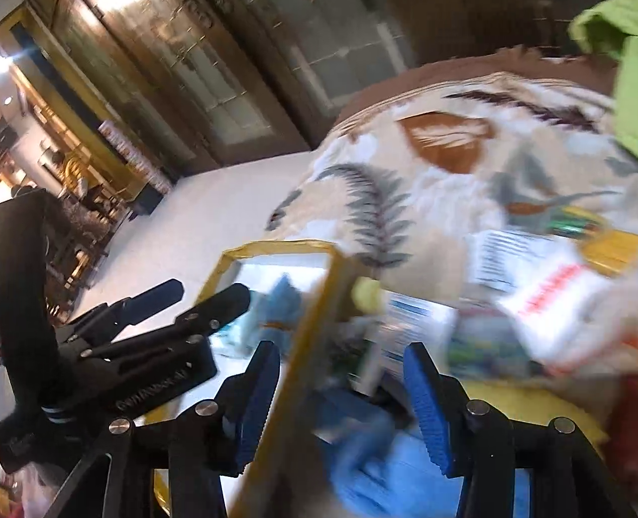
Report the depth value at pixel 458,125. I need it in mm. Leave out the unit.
330
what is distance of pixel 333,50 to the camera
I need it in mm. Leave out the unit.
960
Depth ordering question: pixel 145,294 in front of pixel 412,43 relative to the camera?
yes
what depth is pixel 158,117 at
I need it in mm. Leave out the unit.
1833
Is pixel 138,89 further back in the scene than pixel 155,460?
yes
